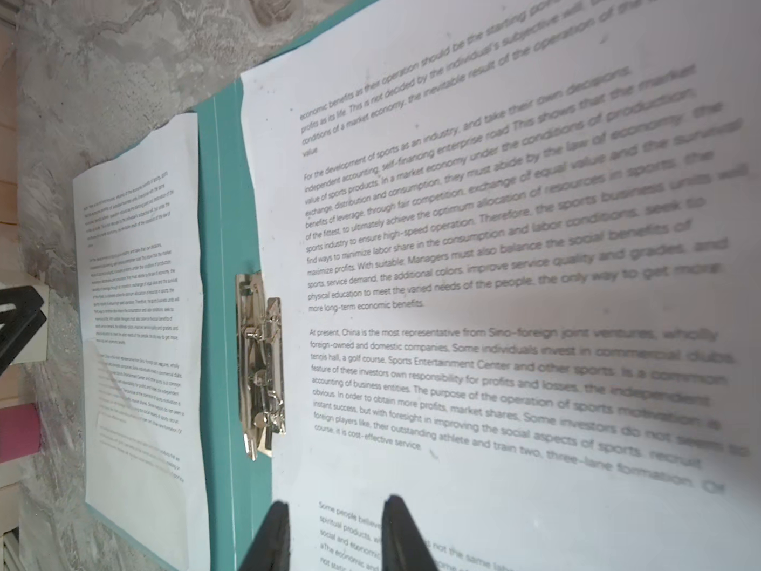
**If the metal clip were pushed sideways toward the image's middle, would it go left or right?**
right

**After a top-bottom mirror of this image, would the metal clip sit in the right or left half?**
left

